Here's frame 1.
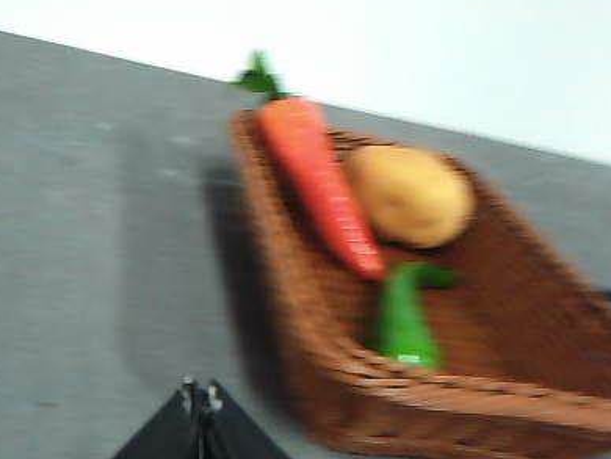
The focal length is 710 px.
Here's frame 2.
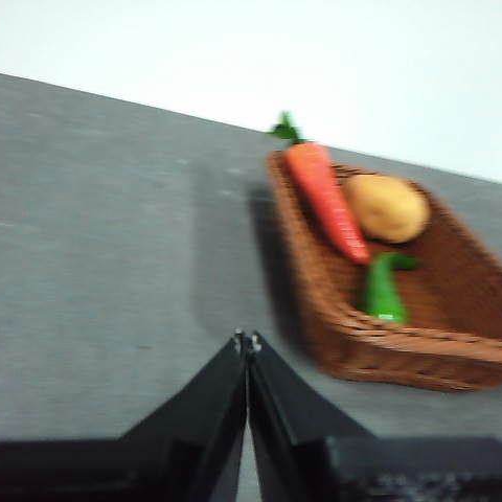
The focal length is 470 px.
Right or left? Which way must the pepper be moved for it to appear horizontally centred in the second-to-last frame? Left.
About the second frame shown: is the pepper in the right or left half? Right.
